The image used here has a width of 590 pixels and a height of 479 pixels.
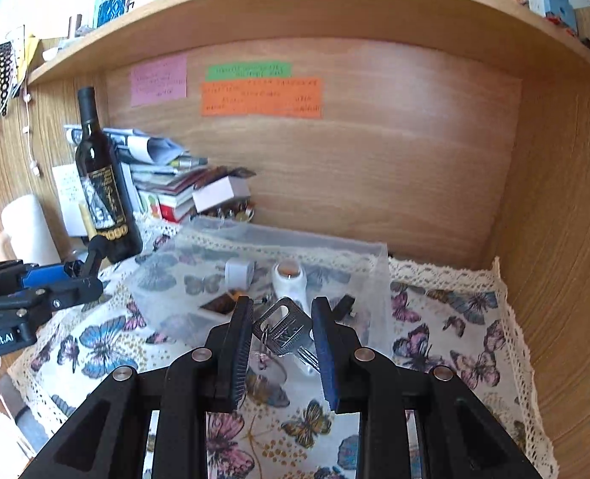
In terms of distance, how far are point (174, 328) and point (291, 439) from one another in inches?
6.25

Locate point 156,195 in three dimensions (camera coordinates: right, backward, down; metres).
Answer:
(-0.220, -0.376, -0.071)

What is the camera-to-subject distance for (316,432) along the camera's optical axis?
183mm

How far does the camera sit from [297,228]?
0.469 metres

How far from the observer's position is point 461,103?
0.288 meters

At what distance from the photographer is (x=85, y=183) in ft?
0.944

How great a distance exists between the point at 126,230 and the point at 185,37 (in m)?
0.307

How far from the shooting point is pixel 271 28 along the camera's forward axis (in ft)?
0.830

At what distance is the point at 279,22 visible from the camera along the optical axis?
22.5 centimetres

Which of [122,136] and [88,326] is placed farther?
[122,136]

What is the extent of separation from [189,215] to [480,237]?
50.4 cm

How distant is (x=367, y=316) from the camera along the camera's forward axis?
0.999ft

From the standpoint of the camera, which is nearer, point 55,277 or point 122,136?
point 55,277

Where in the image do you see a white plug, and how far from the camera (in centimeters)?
(240, 270), 31.7 centimeters

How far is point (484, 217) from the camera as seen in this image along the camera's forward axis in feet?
1.172

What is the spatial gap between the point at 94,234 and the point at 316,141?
1.387ft

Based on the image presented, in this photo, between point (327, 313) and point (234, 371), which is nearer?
point (234, 371)

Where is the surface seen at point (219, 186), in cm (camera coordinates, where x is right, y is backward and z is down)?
(-11.6, -38.6, -8.3)
